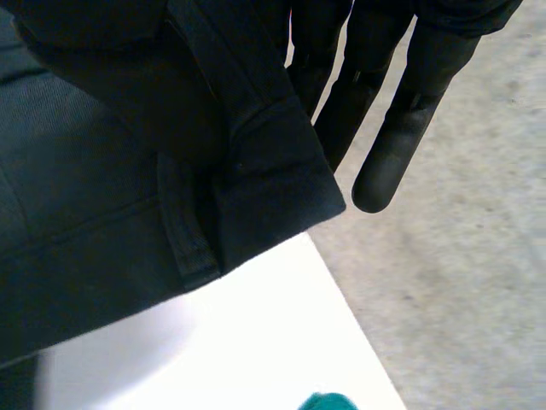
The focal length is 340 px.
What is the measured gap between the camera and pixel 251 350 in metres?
0.381

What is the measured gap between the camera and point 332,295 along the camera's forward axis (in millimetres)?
601

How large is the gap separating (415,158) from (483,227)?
0.146 meters

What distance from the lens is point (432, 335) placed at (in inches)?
21.86

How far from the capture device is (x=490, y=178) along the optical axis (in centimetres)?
50.0

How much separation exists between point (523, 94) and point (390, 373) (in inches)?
19.59

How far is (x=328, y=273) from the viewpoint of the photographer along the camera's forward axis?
0.635 m

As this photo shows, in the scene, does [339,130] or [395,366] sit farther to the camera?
[395,366]

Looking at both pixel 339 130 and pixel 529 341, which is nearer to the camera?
pixel 339 130

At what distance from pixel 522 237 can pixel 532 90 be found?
20.9cm

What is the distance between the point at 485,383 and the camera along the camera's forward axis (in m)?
0.520

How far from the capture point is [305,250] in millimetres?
614

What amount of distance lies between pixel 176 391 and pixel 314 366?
0.221 m

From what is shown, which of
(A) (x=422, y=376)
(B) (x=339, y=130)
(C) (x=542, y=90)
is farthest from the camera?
(A) (x=422, y=376)

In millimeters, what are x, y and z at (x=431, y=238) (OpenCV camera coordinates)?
(264, 60, 548)

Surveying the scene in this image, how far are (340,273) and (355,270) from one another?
0.029 metres

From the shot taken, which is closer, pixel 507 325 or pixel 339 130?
pixel 339 130

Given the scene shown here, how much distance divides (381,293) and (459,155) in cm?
26.5

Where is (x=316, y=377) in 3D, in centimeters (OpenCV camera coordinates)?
(6.1, 23.2, 44.1)

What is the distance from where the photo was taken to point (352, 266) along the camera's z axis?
2.030 feet

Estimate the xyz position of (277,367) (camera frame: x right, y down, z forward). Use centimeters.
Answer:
(0.9, 19.6, 39.8)

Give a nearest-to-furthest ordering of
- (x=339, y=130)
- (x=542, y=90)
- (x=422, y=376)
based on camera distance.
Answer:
(x=339, y=130) < (x=542, y=90) < (x=422, y=376)

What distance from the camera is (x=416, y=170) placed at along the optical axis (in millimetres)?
553
